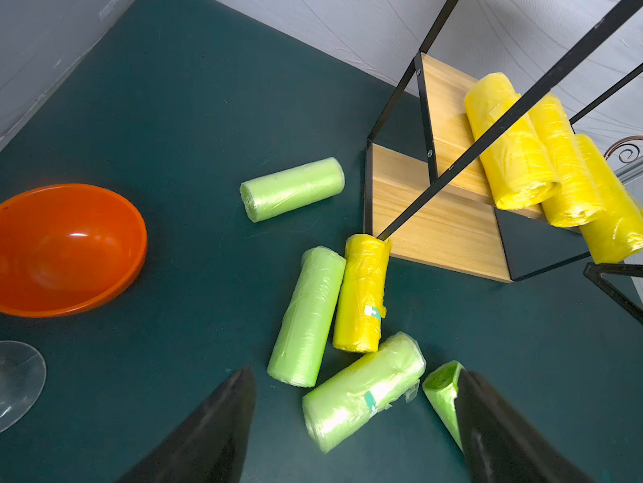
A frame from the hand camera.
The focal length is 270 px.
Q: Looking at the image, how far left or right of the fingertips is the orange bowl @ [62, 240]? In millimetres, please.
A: For the orange bowl @ [62, 240]: 281 millimetres to the left.
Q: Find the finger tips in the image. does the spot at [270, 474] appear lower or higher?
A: In the image, the spot at [270, 474] appears lower than the finger tips.
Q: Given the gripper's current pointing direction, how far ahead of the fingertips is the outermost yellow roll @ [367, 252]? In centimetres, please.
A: About 23.4 centimetres.
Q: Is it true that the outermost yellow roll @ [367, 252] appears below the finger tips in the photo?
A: No.
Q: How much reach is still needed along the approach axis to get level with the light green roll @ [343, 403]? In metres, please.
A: Looks like 0.105 metres.
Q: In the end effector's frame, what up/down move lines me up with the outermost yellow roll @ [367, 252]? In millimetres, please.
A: The up/down move of the end effector in its own frame that lines it up with the outermost yellow roll @ [367, 252] is 87 millimetres down.
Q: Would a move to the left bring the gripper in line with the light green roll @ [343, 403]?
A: Yes.
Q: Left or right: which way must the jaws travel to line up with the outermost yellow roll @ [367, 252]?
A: Confirmed: right.
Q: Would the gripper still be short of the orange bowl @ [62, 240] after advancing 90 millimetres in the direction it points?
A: Yes.
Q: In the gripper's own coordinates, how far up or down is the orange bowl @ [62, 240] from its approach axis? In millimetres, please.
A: For the arm to point straight at the orange bowl @ [62, 240], its up/down shift in the gripper's frame is 33 millimetres down.
